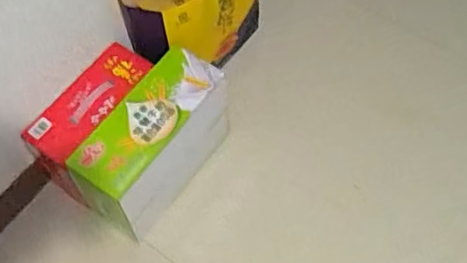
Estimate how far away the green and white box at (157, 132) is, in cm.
118.4
